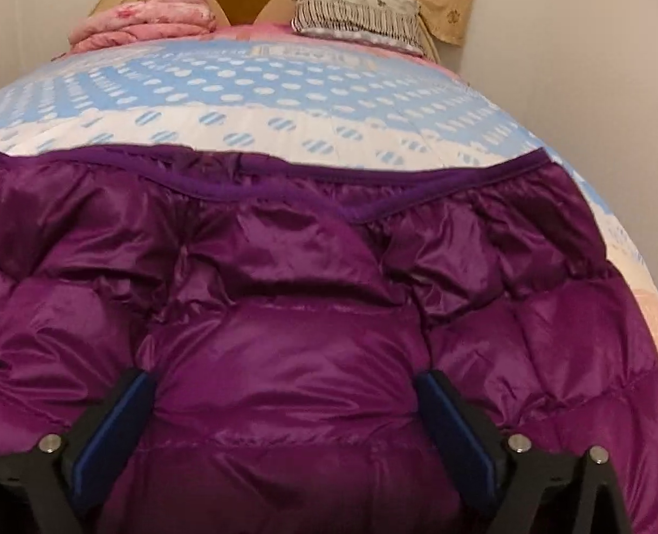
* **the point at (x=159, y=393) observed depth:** 8.9 centimetres
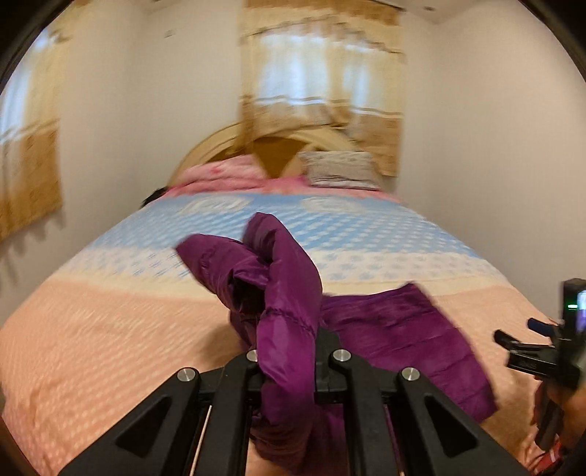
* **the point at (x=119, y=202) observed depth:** 161.2 centimetres
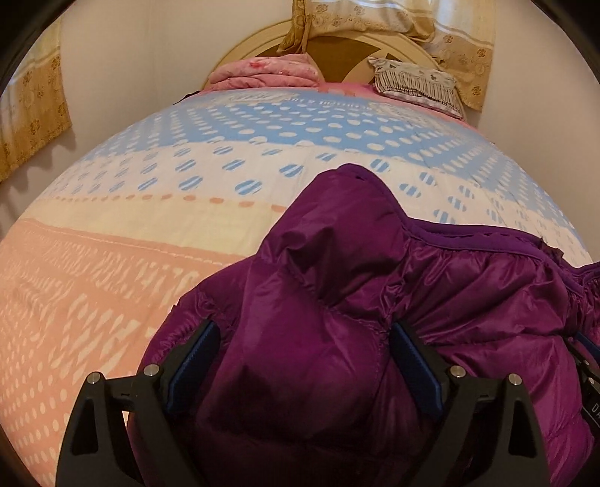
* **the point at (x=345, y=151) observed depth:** 30.1 centimetres
